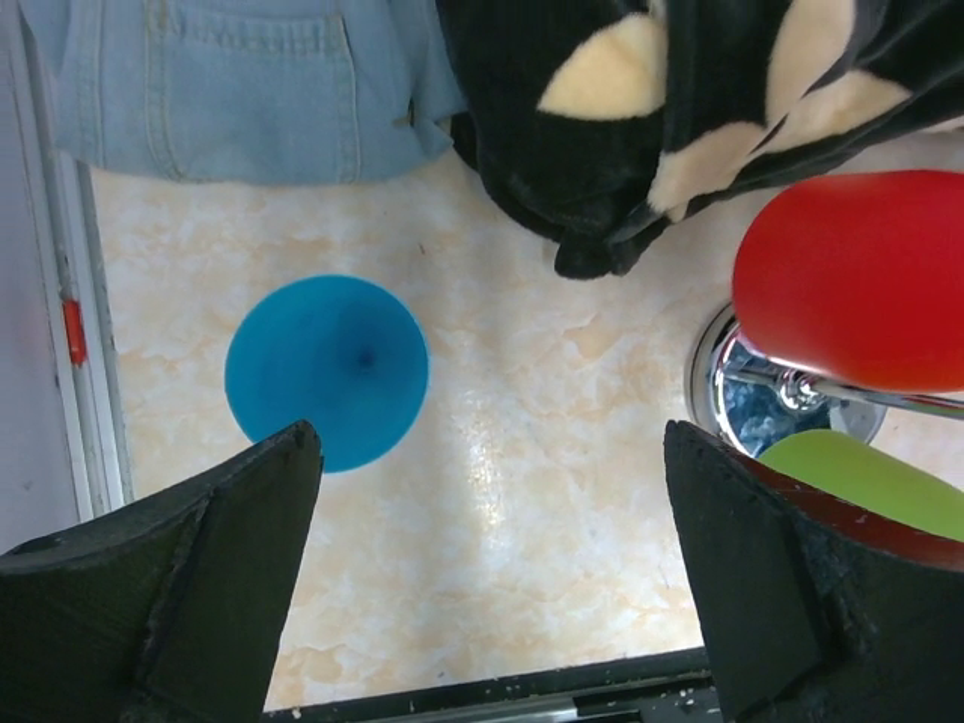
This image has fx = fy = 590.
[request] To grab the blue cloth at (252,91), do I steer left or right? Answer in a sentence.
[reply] I'm going with left.
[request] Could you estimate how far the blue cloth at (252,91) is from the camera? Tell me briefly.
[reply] Maybe 355 millimetres.
